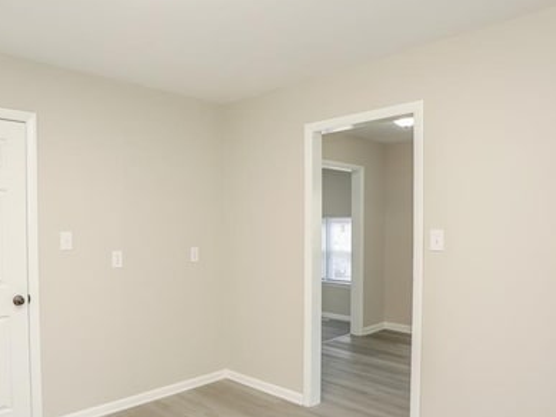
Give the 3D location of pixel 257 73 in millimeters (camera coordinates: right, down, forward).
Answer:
(-161, -962, 3341)

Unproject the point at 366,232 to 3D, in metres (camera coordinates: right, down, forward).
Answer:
(1.12, 0.32, 6.07)

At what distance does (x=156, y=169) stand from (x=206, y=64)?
0.95 m

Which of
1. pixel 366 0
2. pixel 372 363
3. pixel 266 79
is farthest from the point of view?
pixel 372 363

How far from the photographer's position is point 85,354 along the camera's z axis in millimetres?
3047

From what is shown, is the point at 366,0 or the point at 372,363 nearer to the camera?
the point at 366,0

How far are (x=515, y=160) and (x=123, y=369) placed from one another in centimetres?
293

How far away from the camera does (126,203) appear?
11.0 ft

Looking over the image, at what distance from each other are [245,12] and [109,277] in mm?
2039

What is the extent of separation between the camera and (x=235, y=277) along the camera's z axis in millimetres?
4056

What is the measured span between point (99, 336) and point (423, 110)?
8.78 ft

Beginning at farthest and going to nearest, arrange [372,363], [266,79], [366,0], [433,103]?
[372,363] → [266,79] → [433,103] → [366,0]

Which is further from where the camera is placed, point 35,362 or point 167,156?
point 167,156

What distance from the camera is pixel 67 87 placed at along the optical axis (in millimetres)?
3036

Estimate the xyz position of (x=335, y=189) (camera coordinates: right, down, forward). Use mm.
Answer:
(855, -282, 7302)

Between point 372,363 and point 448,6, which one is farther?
point 372,363

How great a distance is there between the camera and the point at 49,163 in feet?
9.54

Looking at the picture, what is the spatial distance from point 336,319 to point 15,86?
5.50m

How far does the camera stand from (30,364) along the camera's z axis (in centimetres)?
276

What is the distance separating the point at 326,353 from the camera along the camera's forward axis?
16.5 ft

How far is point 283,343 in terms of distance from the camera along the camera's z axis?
366 cm

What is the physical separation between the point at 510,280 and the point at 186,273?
2.36m

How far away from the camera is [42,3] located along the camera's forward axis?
7.09ft
